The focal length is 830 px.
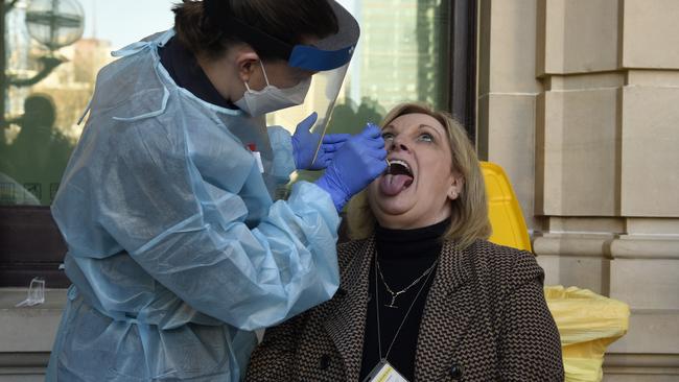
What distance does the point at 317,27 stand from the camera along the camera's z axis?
1.75 meters

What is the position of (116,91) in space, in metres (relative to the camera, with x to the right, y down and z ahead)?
(-0.47, -0.21, 1.73)

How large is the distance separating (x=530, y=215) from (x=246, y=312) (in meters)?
2.18

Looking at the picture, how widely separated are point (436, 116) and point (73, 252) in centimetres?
123

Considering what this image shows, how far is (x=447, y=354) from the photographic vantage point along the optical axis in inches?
83.6

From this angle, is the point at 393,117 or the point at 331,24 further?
the point at 393,117

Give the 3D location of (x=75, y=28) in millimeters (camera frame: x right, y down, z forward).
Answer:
(-1252, -771, 3932)

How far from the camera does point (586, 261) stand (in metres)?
3.46

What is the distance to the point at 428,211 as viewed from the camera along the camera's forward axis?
242cm

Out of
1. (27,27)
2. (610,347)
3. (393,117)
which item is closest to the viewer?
(393,117)

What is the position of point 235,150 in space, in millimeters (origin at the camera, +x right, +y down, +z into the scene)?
(-217, -84, 1730)

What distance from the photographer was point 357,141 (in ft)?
6.77

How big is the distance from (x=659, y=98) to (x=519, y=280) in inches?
62.0

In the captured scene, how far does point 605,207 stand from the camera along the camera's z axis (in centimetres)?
346

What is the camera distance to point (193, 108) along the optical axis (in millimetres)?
1718

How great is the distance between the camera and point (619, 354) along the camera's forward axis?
3266 mm

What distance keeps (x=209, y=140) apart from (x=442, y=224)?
0.97 m

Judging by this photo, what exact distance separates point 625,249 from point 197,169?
7.34 ft

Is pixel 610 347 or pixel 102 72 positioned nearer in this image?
pixel 102 72

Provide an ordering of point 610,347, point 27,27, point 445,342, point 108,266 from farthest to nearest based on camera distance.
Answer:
point 27,27 > point 610,347 > point 445,342 > point 108,266

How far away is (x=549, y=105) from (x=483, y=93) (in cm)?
34

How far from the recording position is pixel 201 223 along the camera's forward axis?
1.64 m
